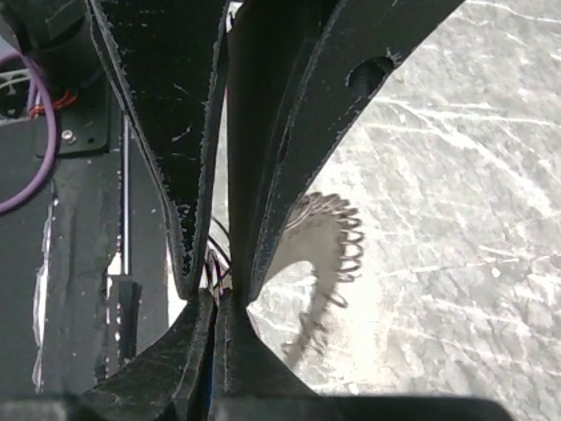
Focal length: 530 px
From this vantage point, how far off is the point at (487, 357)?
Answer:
Approximately 38.3cm.
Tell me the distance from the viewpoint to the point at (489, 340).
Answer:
The depth is 38.9cm.
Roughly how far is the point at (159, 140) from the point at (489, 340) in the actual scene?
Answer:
roughly 35.7cm
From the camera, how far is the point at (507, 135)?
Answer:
The point at (507, 135) sits about 47.1cm away.
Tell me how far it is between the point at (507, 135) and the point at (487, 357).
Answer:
About 19.7cm, straight-line.
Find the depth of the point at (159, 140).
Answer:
It's 9.5cm away.
